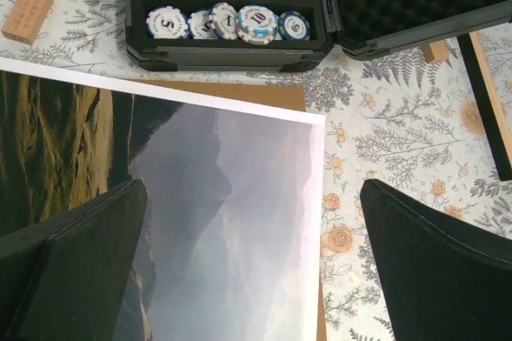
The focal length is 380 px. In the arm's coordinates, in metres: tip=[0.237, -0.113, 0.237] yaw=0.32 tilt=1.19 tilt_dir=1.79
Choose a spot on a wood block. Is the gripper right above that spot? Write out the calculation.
Wood block: pixel (29, 6)
Going straight down, the gripper lands at: (197, 224)
Gap right in the picture ≈ -0.176 m
Gap up in the picture ≈ 0.202 m
Picture right, in the arm's axes = (cos(yaw), sin(yaw)) = (cos(0.32), sin(0.32)) = (0.949, 0.315)
Picture up, in the arm's axes = (-sin(yaw), cos(yaw)) = (-0.315, 0.949)
Move = gap right × picture right + gap up × picture up = -0.176 × (0.949, 0.315) + 0.202 × (-0.315, 0.949) = (-0.231, 0.136) m
Target = tip + move = (0.237, -0.113) + (-0.231, 0.136) = (0.006, 0.023) m
Length of the move = √((-0.231)² + 0.136²) = 0.268 m
Lined up (within 0.02 m)? 0.268 ≥ 0.02, so no
